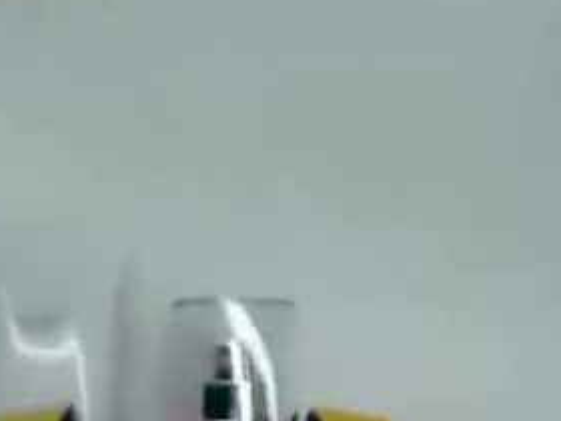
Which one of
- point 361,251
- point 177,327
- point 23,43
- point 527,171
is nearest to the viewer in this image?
point 177,327

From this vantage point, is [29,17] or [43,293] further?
[29,17]

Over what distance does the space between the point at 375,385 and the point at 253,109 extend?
133mm

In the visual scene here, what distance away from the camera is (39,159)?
0.592 ft

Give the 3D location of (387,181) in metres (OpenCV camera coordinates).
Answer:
(0.048, -0.013, 0.185)

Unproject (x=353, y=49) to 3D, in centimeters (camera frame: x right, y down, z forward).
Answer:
(4.4, -8.9, 22.5)

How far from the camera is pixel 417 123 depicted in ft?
0.662

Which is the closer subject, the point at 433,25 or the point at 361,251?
the point at 361,251

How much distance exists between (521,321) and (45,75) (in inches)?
10.73

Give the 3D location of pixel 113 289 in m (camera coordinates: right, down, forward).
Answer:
(-0.064, 0.031, 0.153)

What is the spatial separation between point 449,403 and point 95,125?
0.655 ft

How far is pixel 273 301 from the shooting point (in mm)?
156

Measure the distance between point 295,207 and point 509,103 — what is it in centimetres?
14.8

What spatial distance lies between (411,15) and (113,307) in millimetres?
243

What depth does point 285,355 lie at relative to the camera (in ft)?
0.481

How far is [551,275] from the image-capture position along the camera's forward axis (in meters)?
0.168

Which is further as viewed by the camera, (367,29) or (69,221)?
(367,29)

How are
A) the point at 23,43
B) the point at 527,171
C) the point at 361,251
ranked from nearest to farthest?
the point at 361,251
the point at 527,171
the point at 23,43

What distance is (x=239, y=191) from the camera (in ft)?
0.582

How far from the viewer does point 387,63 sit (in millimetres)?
222

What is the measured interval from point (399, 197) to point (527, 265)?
0.227 ft

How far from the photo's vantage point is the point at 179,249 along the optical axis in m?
0.163

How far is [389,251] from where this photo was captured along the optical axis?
6.64 inches
